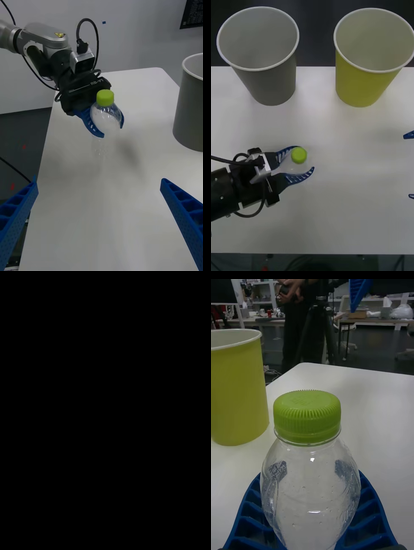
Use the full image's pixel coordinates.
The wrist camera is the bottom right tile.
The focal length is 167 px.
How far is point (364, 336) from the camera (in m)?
4.794
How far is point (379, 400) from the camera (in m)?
0.555
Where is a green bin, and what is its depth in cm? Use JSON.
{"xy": [236, 393], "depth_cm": 33.0}
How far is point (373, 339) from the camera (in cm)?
446.5
